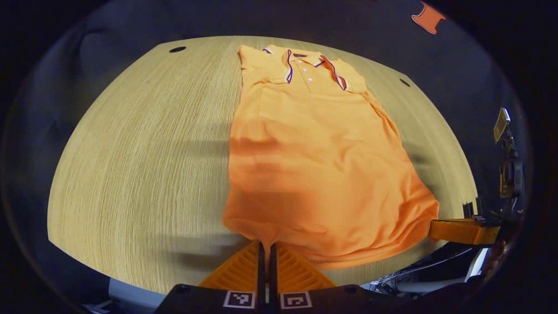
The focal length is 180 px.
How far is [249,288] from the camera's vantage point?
69 millimetres

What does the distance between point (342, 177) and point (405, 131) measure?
249 millimetres

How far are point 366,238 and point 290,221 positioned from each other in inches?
3.72

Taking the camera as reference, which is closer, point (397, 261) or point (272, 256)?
point (272, 256)

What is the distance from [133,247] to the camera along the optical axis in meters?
0.119

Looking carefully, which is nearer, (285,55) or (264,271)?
(264,271)

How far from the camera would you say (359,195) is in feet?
0.650

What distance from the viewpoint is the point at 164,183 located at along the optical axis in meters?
0.171

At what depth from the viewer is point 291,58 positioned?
15.74 inches

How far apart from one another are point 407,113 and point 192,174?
510 mm

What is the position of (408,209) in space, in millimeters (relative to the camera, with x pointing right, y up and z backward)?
(187, -79, -191)

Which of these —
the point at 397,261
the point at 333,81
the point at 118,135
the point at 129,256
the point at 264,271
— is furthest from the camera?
the point at 333,81

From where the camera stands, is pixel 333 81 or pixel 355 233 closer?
pixel 355 233

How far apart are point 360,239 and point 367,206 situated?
0.159 feet

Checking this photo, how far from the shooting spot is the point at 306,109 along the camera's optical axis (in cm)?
27.5

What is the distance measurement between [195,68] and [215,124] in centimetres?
23.3

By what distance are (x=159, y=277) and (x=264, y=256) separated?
0.126 m

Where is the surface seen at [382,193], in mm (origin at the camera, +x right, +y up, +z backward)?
(142, -52, -205)

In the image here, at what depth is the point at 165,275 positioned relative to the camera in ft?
0.370

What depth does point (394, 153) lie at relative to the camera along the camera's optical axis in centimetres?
25.6

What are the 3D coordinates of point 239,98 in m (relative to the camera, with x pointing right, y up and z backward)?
(-0.063, 0.112, -0.275)

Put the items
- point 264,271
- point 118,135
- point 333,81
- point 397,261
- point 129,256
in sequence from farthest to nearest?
point 333,81 > point 118,135 > point 397,261 > point 129,256 > point 264,271

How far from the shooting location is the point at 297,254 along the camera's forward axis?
11.5cm
